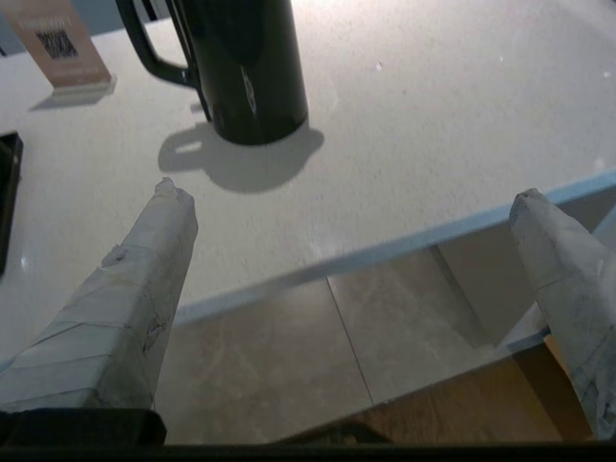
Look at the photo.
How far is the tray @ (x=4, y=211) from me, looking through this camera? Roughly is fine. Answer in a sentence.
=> From the viewpoint of this photo, the tray @ (x=4, y=211) is 52 centimeters away.
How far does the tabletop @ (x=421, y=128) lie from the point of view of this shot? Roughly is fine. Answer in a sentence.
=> The estimated depth of the tabletop @ (x=421, y=128) from the camera is 56 centimeters.
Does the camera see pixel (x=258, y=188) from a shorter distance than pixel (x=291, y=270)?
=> No.
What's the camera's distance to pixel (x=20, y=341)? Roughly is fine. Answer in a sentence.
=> The camera is separated from pixel (x=20, y=341) by 44 centimeters.
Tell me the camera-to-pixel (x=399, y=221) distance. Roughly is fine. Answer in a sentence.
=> Pixel (x=399, y=221) appears at a camera distance of 48 centimeters.
